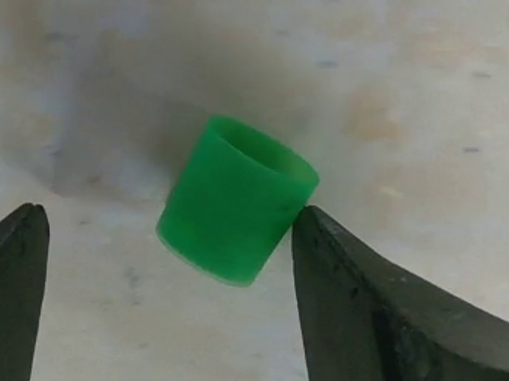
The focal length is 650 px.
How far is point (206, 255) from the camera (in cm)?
14.4
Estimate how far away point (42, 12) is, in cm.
14.4
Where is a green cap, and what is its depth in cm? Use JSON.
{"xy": [245, 186], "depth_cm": 13.5}
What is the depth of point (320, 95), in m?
0.14
